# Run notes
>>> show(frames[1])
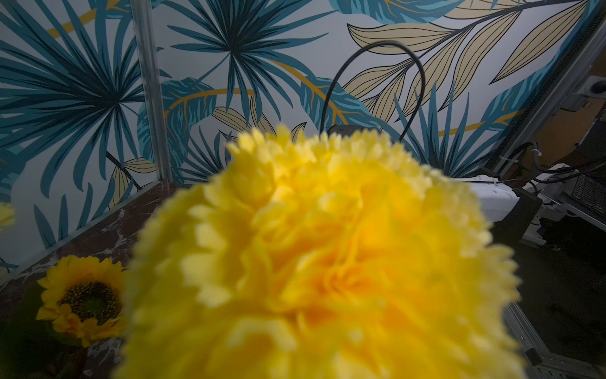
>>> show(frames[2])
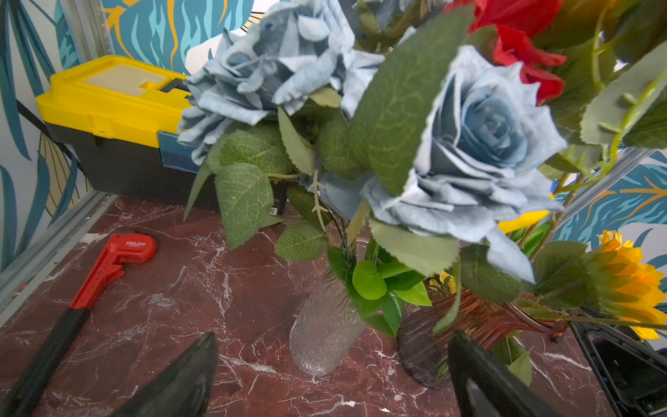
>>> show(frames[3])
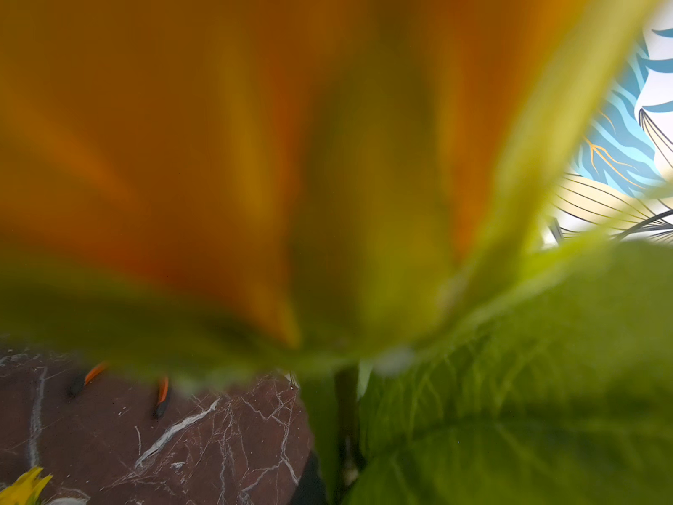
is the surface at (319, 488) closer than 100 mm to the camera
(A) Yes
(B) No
A
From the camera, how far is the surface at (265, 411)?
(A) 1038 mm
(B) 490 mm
B
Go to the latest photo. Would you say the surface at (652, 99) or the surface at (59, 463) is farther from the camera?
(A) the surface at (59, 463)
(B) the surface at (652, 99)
B
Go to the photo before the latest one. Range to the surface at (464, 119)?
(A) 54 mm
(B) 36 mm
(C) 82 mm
C
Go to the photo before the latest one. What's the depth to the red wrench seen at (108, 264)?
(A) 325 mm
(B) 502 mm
A
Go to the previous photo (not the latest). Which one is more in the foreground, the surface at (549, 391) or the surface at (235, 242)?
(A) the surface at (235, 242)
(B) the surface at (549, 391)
A
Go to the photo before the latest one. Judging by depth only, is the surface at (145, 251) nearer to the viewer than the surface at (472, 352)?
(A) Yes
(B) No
B
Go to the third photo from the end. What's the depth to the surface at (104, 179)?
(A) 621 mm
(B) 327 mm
A
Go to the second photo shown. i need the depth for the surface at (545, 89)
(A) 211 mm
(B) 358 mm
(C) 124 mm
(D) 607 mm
C
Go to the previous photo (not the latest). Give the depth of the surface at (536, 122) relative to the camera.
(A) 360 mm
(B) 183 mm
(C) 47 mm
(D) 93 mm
D
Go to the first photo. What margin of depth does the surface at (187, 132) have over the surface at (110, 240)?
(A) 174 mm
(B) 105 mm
A
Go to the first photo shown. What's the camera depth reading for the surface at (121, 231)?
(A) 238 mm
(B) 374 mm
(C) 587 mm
C
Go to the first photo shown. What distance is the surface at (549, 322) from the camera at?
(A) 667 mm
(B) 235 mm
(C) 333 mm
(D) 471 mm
A
